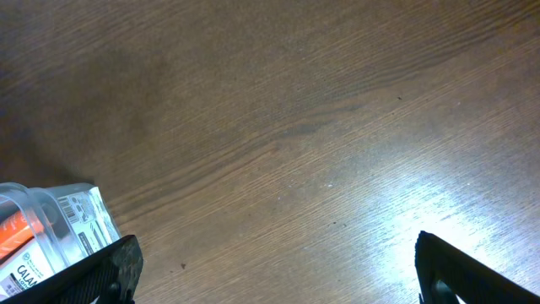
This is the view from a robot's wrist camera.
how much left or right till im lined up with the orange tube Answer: 23.2 centimeters left.
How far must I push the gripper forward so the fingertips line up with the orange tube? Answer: 12.2 centimeters.
